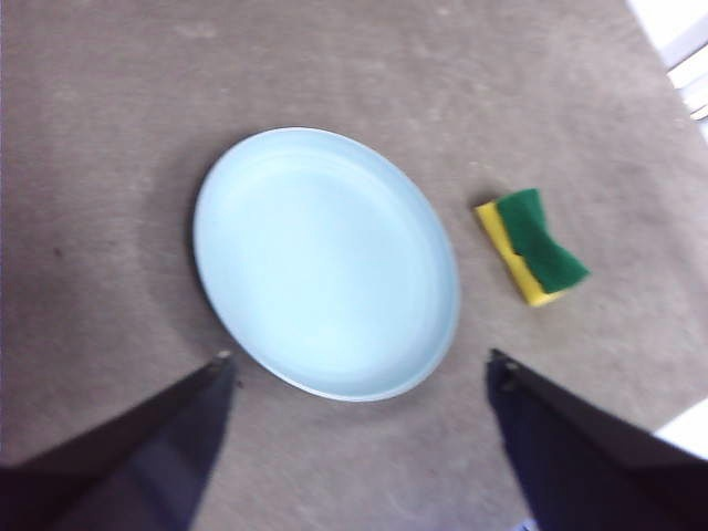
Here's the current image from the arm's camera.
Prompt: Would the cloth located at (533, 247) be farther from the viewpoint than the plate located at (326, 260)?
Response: yep

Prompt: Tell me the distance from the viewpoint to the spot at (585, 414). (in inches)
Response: 3.7 in

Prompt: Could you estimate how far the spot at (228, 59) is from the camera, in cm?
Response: 40.6 cm

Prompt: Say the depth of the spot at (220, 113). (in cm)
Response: 38.1 cm

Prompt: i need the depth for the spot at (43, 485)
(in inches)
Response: 2.5 in

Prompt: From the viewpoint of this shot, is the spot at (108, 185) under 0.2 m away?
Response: nope

